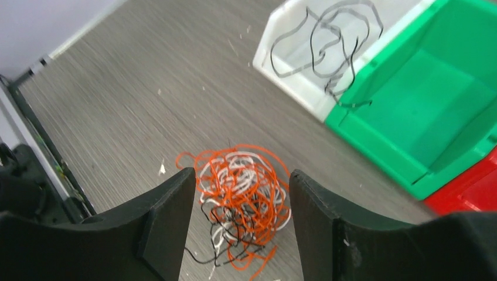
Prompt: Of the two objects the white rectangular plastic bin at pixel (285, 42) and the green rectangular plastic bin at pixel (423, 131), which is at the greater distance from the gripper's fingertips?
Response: the green rectangular plastic bin

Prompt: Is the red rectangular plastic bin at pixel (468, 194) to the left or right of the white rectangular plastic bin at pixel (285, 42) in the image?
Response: right

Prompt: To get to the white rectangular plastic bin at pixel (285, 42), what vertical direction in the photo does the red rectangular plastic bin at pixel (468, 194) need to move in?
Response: up

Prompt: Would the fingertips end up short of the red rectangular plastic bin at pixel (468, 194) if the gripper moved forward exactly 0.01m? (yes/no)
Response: yes

